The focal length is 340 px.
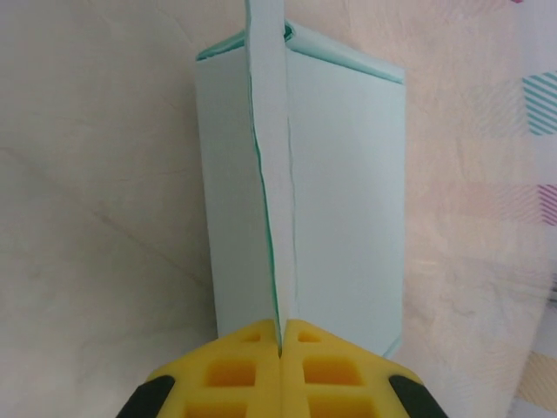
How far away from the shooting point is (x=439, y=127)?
0.29 metres

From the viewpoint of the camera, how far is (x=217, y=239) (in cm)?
11.2

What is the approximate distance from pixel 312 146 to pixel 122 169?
0.243ft

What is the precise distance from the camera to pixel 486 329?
0.40 metres

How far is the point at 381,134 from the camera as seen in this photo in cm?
16.1

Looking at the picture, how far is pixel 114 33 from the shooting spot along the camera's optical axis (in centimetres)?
12.7

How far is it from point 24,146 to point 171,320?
0.09 metres

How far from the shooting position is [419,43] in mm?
261

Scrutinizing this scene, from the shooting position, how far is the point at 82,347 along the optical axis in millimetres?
129

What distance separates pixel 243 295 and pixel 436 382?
307 mm

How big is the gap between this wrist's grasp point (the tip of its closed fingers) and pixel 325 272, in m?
0.05

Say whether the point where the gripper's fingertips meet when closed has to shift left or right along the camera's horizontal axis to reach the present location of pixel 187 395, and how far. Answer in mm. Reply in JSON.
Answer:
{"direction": "left", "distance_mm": 16}

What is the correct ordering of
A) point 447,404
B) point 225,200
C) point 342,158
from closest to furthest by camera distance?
point 225,200 → point 342,158 → point 447,404

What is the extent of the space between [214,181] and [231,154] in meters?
0.01

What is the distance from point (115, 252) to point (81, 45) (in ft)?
0.25

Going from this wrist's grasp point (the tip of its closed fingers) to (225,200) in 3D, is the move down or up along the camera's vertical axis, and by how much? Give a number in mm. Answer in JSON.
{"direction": "up", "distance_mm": 38}

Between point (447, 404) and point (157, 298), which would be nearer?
point (157, 298)

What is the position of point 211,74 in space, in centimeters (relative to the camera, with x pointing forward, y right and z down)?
(10.2, -1.9, -4.1)

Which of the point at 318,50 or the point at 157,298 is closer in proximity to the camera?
the point at 318,50

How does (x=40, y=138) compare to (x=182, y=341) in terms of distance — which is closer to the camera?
(x=40, y=138)

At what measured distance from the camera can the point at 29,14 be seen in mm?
111

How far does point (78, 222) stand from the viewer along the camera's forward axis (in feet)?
0.41

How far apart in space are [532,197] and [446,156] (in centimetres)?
27.0

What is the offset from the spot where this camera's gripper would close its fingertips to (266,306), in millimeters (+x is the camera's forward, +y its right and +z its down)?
(15, -4, -5)

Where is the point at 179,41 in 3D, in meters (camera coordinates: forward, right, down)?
(0.143, -0.040, -0.071)

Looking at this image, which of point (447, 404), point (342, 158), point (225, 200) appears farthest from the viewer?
point (447, 404)

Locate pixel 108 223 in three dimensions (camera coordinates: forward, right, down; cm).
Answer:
(13.2, -6.4, 0.5)
